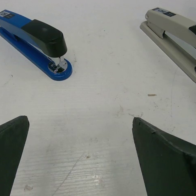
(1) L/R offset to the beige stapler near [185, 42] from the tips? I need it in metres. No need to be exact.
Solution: Right by 0.15 metres.
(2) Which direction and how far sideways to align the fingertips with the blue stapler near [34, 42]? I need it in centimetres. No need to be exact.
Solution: Left by 6 centimetres.
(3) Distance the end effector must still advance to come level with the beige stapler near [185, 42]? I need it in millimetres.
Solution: 150 millimetres.
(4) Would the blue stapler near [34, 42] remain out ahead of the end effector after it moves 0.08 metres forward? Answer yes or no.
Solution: Yes.
